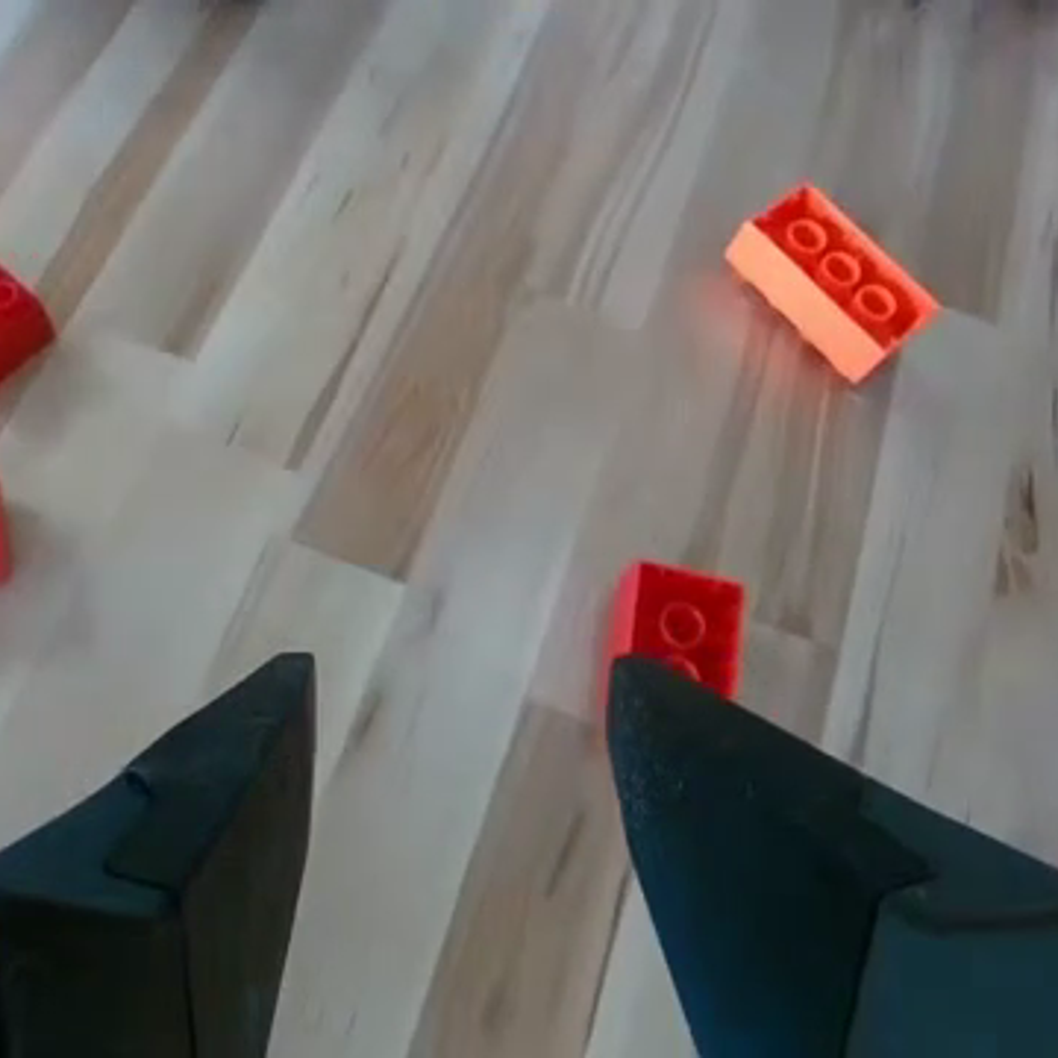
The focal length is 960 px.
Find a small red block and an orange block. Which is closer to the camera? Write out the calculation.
Small red block: at (674, 603), depth ≈ 27.1 cm
Orange block: at (818, 268), depth ≈ 32.1 cm
Comparison: 27.1 < 32.1
Answer: small red block
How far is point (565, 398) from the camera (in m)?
0.320
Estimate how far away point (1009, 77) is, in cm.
39.4
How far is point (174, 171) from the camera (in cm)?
34.0
